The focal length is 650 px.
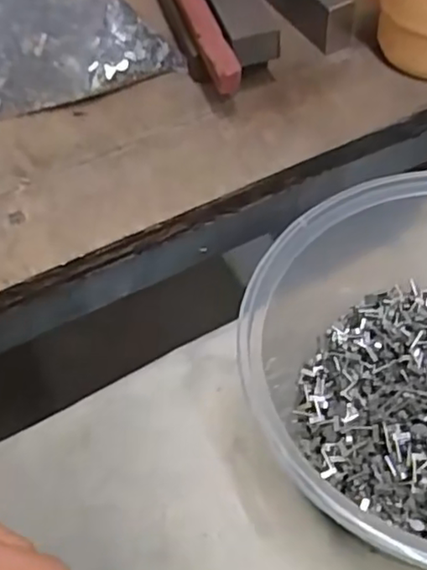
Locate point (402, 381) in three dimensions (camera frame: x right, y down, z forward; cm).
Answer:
(6.7, 3.4, 22.3)

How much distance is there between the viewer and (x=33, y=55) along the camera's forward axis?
1.113 feet

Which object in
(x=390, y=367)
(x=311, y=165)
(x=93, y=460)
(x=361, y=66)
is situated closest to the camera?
(x=390, y=367)

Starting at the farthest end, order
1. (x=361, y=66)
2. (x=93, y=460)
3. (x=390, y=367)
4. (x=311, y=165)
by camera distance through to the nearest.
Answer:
(x=361, y=66) > (x=311, y=165) > (x=93, y=460) > (x=390, y=367)

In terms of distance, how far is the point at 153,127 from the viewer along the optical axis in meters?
0.325

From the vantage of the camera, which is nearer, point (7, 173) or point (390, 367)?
point (390, 367)

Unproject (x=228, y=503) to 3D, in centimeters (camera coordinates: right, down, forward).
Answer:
(0.6, 8.1, 23.4)

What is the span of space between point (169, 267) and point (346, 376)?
13.7cm

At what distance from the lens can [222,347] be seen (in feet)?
0.921

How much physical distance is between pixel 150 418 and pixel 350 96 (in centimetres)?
18.9

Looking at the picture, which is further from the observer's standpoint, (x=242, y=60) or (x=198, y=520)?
(x=242, y=60)

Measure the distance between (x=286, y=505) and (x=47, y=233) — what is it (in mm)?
154

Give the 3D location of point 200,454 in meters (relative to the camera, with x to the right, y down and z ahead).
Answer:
(-0.005, 0.067, 0.249)

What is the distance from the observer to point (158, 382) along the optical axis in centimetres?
27.8

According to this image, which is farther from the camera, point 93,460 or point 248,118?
point 248,118

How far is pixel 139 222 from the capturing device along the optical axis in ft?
0.940

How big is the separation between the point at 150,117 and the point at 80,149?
0.038m

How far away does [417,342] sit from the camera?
23.1cm

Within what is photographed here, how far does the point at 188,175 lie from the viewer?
0.305 metres

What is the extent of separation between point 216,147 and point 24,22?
124 millimetres

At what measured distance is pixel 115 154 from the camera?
1.037 feet

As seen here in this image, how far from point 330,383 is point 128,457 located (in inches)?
3.33

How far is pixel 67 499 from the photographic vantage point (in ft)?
0.788
